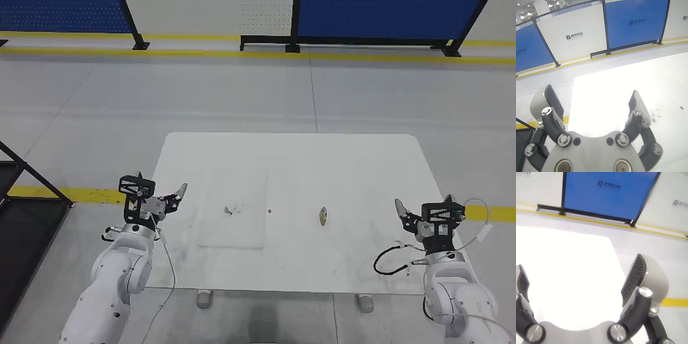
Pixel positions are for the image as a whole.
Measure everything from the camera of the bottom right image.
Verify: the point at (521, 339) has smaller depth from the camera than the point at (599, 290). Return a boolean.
True
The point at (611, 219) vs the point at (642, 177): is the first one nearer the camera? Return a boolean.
False
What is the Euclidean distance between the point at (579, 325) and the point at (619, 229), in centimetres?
213 centimetres.
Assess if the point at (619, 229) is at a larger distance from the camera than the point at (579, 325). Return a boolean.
True
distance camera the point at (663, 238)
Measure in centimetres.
243 centimetres.
